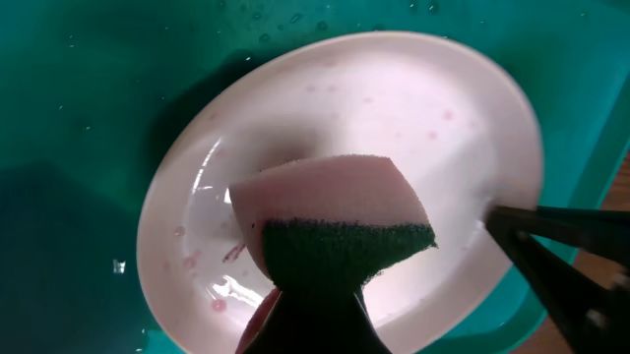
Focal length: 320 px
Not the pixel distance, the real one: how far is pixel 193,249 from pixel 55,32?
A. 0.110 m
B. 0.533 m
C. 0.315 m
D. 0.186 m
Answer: A.
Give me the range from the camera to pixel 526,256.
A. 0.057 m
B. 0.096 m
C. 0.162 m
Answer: C.
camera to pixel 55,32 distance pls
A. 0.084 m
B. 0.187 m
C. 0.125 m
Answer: C.
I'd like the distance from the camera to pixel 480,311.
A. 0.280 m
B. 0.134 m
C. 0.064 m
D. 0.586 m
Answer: A.
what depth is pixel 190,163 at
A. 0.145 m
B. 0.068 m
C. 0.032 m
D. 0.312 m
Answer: A.
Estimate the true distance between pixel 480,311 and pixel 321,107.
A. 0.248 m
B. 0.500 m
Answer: A.
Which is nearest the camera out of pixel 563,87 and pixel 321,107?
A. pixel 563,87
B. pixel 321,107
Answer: B.
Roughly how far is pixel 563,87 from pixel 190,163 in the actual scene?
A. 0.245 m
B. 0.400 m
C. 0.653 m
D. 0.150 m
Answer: A.
